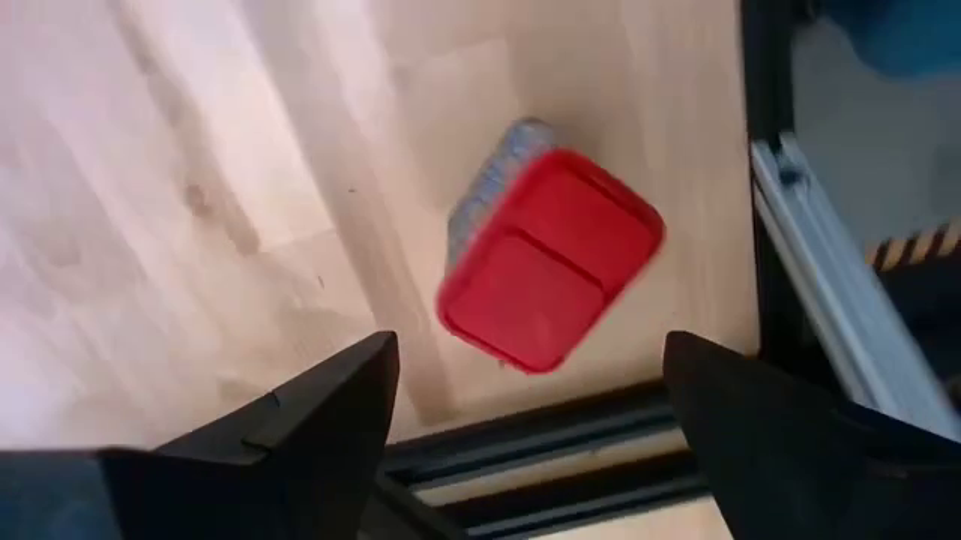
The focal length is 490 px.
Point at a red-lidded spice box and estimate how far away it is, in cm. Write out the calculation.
Position in the image: (548, 263)
Opposite edges: (469, 344), (600, 166)
Size in the image = sqrt((600 - 469)**2 + (344 - 166)**2) = 221 px
Physical size ~ 6.6 cm
Distance from the camera = focal length * physical size / size in the image = 490 * 6.6 / 221 = 14.6 cm
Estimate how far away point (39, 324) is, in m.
0.24
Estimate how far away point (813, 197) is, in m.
0.20
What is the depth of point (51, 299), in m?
0.23
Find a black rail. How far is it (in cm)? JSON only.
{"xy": [772, 308], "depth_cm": 24.0}
